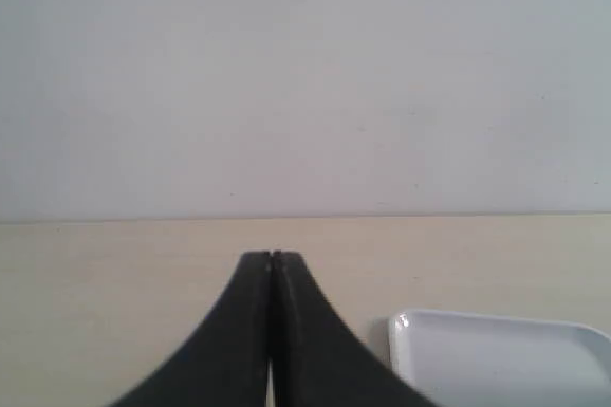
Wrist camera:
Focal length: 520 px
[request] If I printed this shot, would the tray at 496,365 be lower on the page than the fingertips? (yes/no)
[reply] Yes
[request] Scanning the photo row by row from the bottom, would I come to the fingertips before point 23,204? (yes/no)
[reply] Yes
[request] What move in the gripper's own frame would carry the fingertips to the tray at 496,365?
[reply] 7.4 inches to the right; 9.8 inches down; 9.8 inches forward
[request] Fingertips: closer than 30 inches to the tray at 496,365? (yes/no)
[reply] Yes
